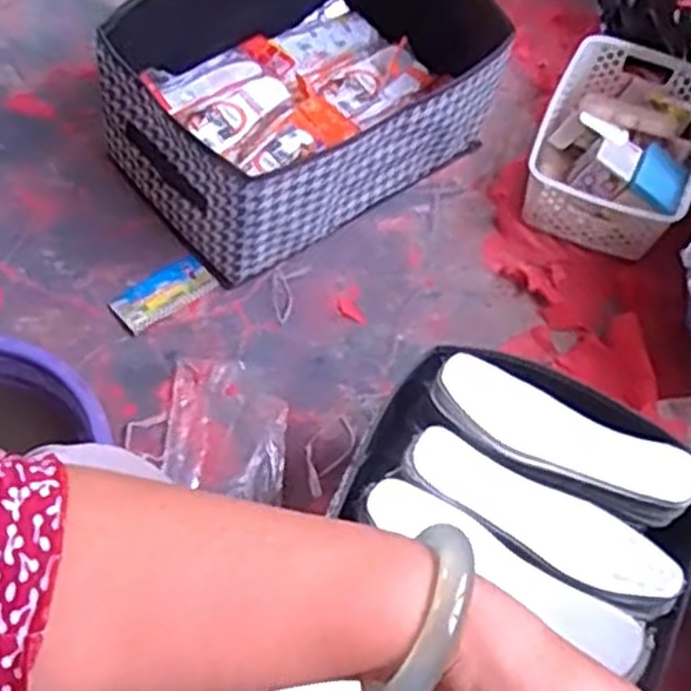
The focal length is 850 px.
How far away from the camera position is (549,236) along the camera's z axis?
1123 millimetres

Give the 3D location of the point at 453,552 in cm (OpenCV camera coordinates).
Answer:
(4.0, 7.7, 31.6)

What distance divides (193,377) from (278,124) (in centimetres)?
34.4

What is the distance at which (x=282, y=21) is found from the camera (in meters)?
1.17

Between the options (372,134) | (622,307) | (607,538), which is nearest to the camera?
(607,538)

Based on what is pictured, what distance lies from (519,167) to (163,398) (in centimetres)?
59.4

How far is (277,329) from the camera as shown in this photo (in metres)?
0.99

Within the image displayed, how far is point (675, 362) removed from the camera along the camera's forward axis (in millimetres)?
1054

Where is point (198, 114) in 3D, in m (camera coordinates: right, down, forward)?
(-0.185, -0.287, 1.062)

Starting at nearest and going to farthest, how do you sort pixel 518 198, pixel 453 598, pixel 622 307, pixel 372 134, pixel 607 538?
1. pixel 453 598
2. pixel 607 538
3. pixel 372 134
4. pixel 622 307
5. pixel 518 198

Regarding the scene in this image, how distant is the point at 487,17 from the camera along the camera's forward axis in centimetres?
113.9

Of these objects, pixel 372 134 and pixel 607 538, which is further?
pixel 372 134

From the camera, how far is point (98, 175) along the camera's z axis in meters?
1.10

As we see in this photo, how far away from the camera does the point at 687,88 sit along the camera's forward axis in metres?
1.21

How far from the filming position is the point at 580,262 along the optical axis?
1105 millimetres

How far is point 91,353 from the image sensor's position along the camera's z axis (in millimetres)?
946

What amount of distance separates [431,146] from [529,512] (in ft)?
1.75

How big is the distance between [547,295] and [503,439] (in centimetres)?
36.6

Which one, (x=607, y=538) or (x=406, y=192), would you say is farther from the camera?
(x=406, y=192)

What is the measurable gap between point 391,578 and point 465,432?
1.503 feet

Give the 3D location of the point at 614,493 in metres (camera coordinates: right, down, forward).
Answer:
(0.228, 0.127, 0.738)

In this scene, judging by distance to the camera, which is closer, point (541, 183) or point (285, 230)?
point (285, 230)

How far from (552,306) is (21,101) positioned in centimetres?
76.8
